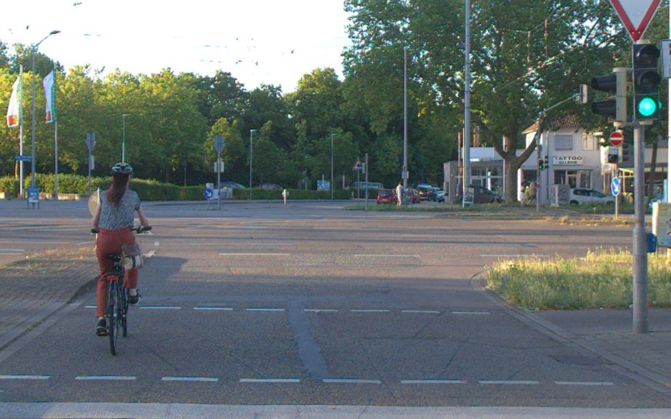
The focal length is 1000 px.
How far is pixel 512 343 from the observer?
10.7 metres

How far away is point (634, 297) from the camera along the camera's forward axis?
14.0m

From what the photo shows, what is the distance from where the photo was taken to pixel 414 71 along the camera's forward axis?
6145 centimetres

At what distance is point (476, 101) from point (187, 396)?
62.0m

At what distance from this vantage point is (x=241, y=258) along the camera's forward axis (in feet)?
67.7

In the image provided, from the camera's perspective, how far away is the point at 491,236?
28.1 meters

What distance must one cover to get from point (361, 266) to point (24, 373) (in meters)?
11.7

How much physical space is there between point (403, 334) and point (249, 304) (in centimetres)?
287

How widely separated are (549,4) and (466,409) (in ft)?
216

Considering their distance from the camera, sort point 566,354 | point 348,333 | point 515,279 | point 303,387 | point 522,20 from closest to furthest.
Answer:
point 303,387, point 566,354, point 348,333, point 515,279, point 522,20

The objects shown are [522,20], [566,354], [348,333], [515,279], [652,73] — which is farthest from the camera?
[522,20]

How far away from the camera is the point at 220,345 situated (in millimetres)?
10025

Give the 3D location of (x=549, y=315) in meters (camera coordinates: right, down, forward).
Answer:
(2.74, 1.29, 12.89)

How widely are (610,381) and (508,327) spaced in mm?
3148

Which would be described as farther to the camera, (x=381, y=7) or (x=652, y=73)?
(x=381, y=7)

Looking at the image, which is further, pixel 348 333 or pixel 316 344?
pixel 348 333

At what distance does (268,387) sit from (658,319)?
20.0ft

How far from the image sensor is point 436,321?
12125 millimetres

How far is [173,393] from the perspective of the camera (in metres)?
7.80

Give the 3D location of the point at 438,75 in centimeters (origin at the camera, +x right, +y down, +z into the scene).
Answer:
(751, -930, 7271)

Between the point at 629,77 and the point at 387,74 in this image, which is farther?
the point at 387,74

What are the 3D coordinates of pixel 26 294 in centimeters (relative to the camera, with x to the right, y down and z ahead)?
(-419, 111, 1340)

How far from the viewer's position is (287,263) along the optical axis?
783 inches
